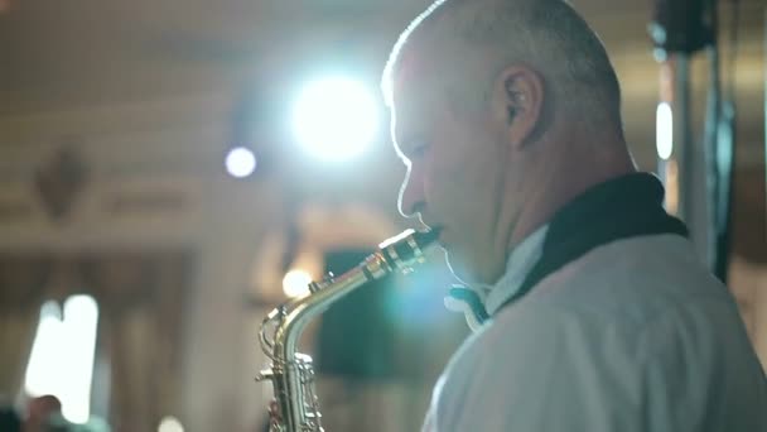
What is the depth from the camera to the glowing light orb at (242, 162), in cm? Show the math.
Opposite edges: (224, 162), (256, 162)
Actual span parallel to the image plane ~ 16.7 cm
Span in pixels = 256 - 224 = 32 px
Focal length ~ 1000 px
Depth = focal length * actual span / span in pixels = 1000 * 16.7 / 32 = 521.9 cm
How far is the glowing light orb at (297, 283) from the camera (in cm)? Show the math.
Opposite edges: (282, 281), (312, 281)
Actual span parallel to the image plane ~ 17.8 cm
Span in pixels = 312 - 282 = 30 px
Depth = focal length * actual span / span in pixels = 1000 * 17.8 / 30 = 593.3 cm
